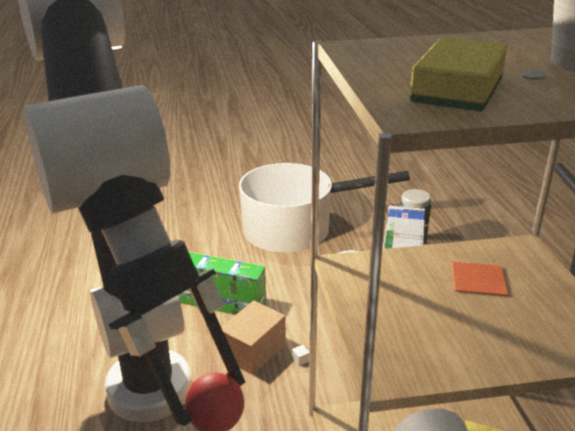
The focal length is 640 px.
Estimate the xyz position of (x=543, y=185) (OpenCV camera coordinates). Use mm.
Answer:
(330, -39, 836)

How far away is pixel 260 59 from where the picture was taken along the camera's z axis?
255.0cm

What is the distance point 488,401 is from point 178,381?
47.9 centimetres

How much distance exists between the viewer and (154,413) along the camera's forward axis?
3.161 ft

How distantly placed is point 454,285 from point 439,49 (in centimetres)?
32.6

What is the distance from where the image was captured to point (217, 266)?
3.818 feet

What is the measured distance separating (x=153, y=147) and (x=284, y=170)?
2.987 feet

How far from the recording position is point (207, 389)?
0.62m

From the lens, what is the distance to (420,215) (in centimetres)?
107.8

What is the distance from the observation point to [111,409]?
0.99 meters

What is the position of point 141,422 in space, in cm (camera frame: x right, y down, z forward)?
(-22.4, 31.7, 97.3)

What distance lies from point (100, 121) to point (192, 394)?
27.6 centimetres

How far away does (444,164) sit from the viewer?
1721 millimetres

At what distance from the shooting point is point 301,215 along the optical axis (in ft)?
4.35
